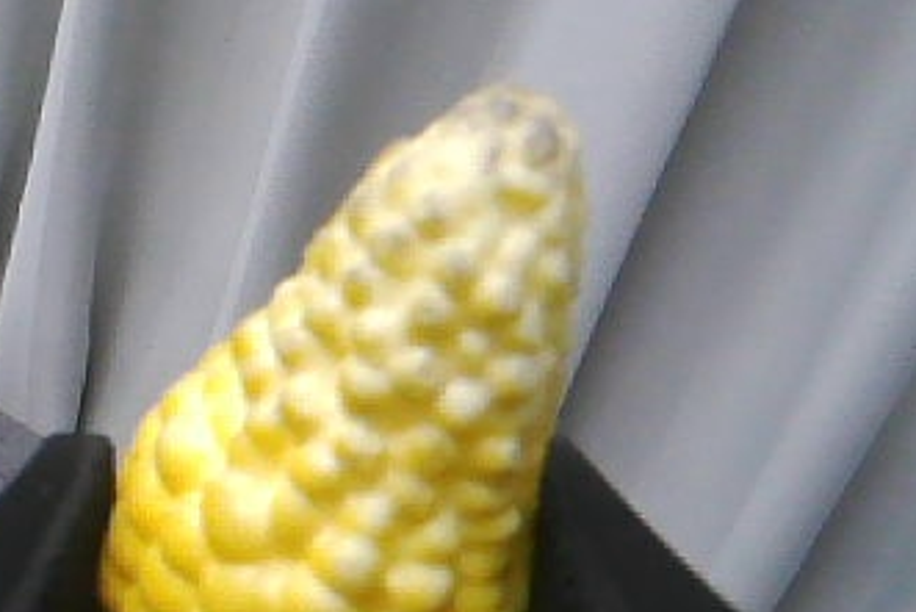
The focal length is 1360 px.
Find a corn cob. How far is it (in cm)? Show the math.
Location: (316, 582)
Opposite edges: (121, 471), (529, 532)
Span in pixels = sqrt((529 - 121)^2 + (532 - 471)^2) = 413 px
Actual span ≈ 3.1 cm
Depth = focal length * actual span / span in pixels = 1360 * 3.1 / 413 = 10.2 cm
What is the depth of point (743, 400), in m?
0.60
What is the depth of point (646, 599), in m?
0.09
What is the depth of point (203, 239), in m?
0.72
